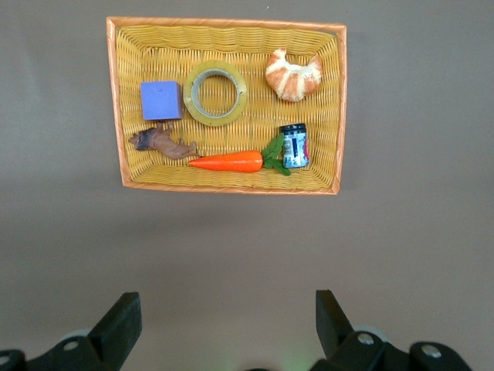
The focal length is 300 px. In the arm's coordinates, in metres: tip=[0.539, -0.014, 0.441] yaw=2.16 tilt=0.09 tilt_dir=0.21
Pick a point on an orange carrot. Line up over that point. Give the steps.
Orange carrot: at (245, 161)
Going straight down, the gripper lands at: (248, 174)
Offset right in the image ≈ -0.004 m
Offset up in the image ≈ 0.024 m
Image right, in the arm's axes = (cos(yaw), sin(yaw)) = (cos(2.16), sin(2.16)) = (-0.556, 0.831)
Image up, in the arm's axes = (-sin(yaw), cos(yaw)) = (-0.831, -0.556)
Move = offset right * image right + offset up * image up = -0.004 * (-0.556, 0.831) + 0.024 * (-0.831, -0.556) = (-0.018, -0.017) m
Goal = tip + move = (0.539, -0.014) + (-0.018, -0.017) = (0.521, -0.031) m
Distance to move = sqrt((-0.018)^2 + (-0.017)^2) = 0.025 m
Lined up before moving (within 0.02 m)? 0.025 >= 0.02, so no
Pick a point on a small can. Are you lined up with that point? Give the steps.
Small can: at (296, 154)
Going straight down, the gripper lands at: (248, 174)
Offset right in the image ≈ 0.087 m
Offset up in the image ≈ 0.039 m
Image right, in the arm's axes = (cos(yaw), sin(yaw)) = (cos(2.16), sin(2.16)) = (-0.556, 0.831)
Image up, in the arm's axes = (-sin(yaw), cos(yaw)) = (-0.831, -0.556)
Move = offset right * image right + offset up * image up = 0.087 * (-0.556, 0.831) + 0.039 * (-0.831, -0.556) = (-0.081, 0.051) m
Goal = tip + move = (0.539, -0.014) + (-0.081, 0.051) = (0.458, 0.037) m
Distance to move = sqrt((-0.081)^2 + 0.051^2) = 0.096 m
Lined up (within 0.02 m)? 0.096 >= 0.02, so no
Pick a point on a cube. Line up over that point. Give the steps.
Cube: at (160, 96)
Going straight down, the gripper lands at: (248, 174)
Offset right in the image ≈ -0.148 m
Offset up in the image ≈ 0.141 m
Image right, in the arm's axes = (cos(yaw), sin(yaw)) = (cos(2.16), sin(2.16)) = (-0.556, 0.831)
Image up, in the arm's axes = (-sin(yaw), cos(yaw)) = (-0.831, -0.556)
Move = offset right * image right + offset up * image up = -0.148 * (-0.556, 0.831) + 0.141 * (-0.831, -0.556) = (-0.035, -0.201) m
Goal = tip + move = (0.539, -0.014) + (-0.035, -0.201) = (0.504, -0.215) m
Distance to move = sqrt((-0.035)^2 + (-0.201)^2) = 0.204 m
Lined up before moving (within 0.02 m)? 0.204 >= 0.02, so no
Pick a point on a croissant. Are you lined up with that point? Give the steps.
Croissant: at (294, 81)
Going straight down, the gripper lands at: (248, 174)
Offset right in the image ≈ 0.081 m
Offset up in the image ≈ 0.165 m
Image right, in the arm's axes = (cos(yaw), sin(yaw)) = (cos(2.16), sin(2.16)) = (-0.556, 0.831)
Image up, in the arm's axes = (-sin(yaw), cos(yaw)) = (-0.831, -0.556)
Move = offset right * image right + offset up * image up = 0.081 * (-0.556, 0.831) + 0.165 * (-0.831, -0.556) = (-0.182, -0.024) m
Goal = tip + move = (0.539, -0.014) + (-0.182, -0.024) = (0.357, -0.038) m
Distance to move = sqrt((-0.182)^2 + (-0.024)^2) = 0.184 m
Lined up (within 0.02 m)? 0.184 >= 0.02, so no
